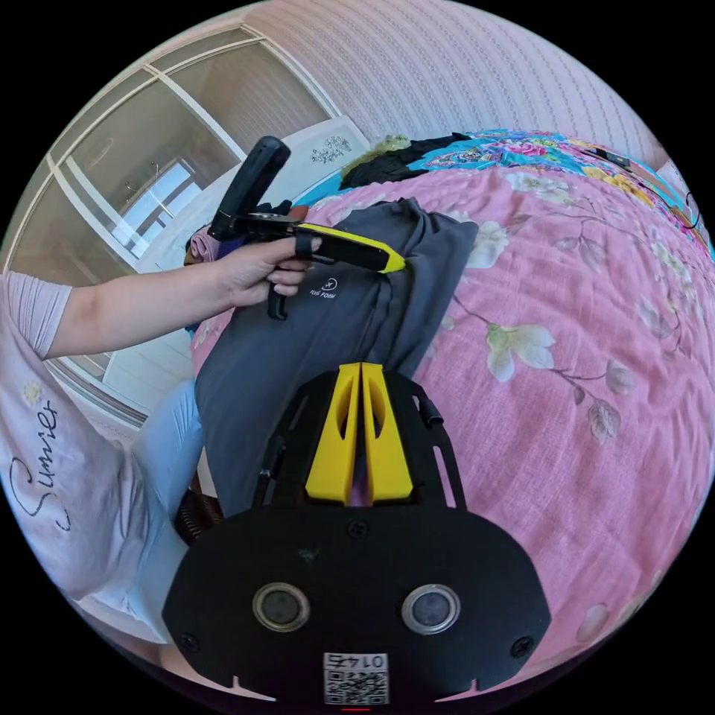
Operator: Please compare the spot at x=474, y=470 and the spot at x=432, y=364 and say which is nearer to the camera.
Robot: spot at x=474, y=470
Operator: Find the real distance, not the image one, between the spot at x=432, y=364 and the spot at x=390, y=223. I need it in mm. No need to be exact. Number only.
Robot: 280
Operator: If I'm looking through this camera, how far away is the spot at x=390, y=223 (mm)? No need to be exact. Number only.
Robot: 296
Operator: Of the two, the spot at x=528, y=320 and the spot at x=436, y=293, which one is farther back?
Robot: spot at x=436, y=293
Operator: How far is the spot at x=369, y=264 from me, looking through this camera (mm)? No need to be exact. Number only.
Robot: 195
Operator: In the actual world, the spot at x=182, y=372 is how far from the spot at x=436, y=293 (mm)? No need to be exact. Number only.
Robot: 1604
